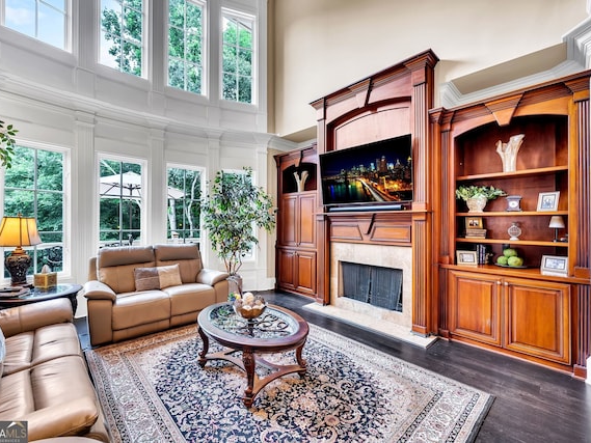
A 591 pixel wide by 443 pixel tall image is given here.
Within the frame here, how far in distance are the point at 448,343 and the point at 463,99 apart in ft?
10.0

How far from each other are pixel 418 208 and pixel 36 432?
11.6 feet

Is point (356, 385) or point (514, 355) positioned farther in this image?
point (514, 355)

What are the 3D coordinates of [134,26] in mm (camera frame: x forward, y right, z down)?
(4504, -2562, -3105)

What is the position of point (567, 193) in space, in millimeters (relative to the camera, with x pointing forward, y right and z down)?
(2825, 2688, -277)

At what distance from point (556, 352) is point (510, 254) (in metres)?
0.96

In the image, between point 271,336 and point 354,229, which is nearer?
point 271,336

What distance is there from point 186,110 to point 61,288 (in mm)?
3345

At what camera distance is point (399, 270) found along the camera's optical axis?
379 cm

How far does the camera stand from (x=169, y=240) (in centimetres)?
495

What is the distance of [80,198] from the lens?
3.97 meters

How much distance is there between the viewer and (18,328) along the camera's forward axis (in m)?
2.25

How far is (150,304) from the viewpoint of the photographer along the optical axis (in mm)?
3203

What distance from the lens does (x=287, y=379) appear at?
7.85 ft

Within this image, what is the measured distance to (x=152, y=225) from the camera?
4634mm

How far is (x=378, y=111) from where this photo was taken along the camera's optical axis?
157 inches

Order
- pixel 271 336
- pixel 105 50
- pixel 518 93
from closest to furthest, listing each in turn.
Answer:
pixel 271 336, pixel 518 93, pixel 105 50

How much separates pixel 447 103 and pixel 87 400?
4286 millimetres

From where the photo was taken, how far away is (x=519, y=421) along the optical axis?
1.92 meters

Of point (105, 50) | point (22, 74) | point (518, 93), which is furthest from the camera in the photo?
point (105, 50)

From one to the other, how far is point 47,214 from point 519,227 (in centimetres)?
591

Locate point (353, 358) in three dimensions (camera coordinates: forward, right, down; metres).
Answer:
(2.78, 0.57, 1.34)

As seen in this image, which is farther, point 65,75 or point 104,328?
point 65,75
